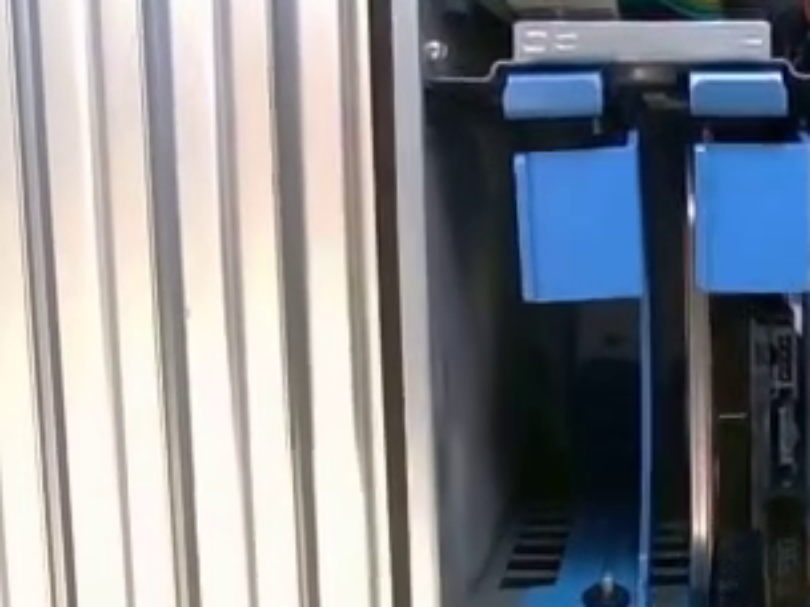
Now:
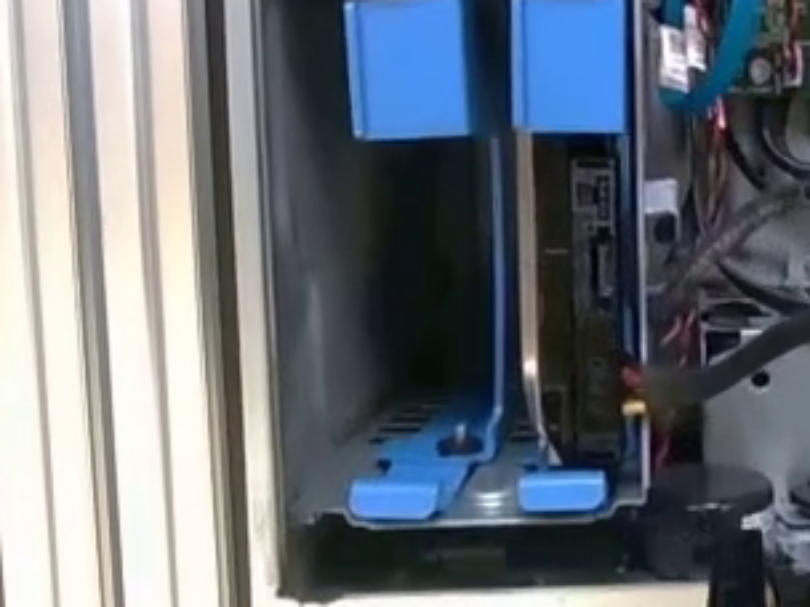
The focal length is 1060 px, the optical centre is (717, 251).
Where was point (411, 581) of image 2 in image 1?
out of view
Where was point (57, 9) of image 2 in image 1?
[140, 95]
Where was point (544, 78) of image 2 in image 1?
[728, 236]
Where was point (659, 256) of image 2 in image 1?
out of view
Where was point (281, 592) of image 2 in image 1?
out of view
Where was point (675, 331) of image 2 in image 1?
out of view
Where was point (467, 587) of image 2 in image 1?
out of view
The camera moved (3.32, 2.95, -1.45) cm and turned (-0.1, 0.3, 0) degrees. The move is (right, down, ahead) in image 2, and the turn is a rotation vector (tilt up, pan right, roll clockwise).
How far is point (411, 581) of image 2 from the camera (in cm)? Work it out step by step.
Match in image 1: out of view, so can't triangulate
Depth by eye ≈ 19.6 cm
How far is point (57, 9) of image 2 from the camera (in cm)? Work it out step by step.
Match in image 1: (140, 95)
Lens distortion: too large to triangulate
Depth by eye ≈ 33.8 cm
